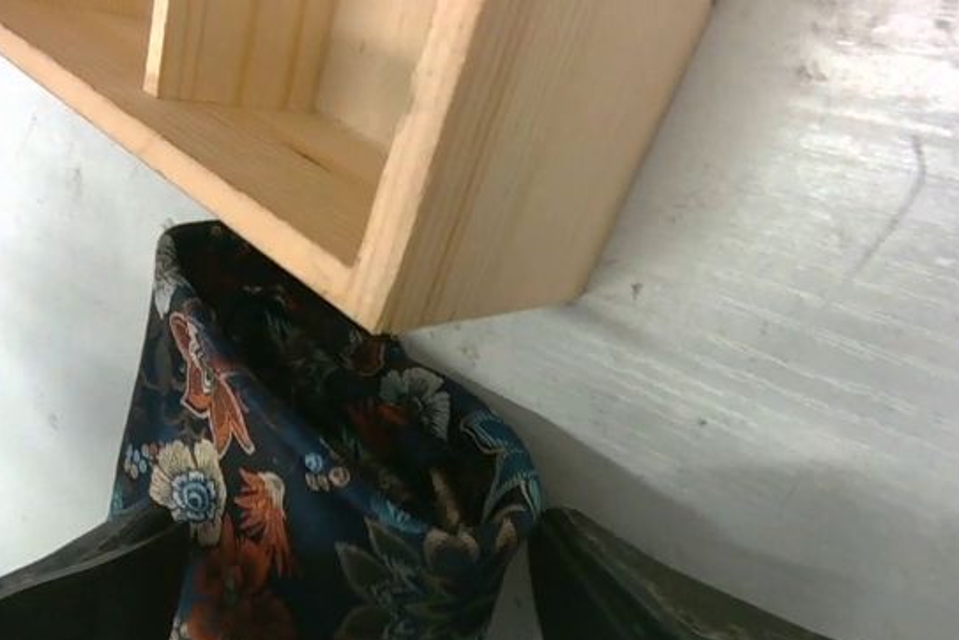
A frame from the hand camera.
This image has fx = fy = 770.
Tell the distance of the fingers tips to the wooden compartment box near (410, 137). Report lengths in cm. It's 7.9cm.
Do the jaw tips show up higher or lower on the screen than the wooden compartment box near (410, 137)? In the photo, the jaw tips appear lower than the wooden compartment box near (410, 137).
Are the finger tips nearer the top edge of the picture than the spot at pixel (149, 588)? Yes.
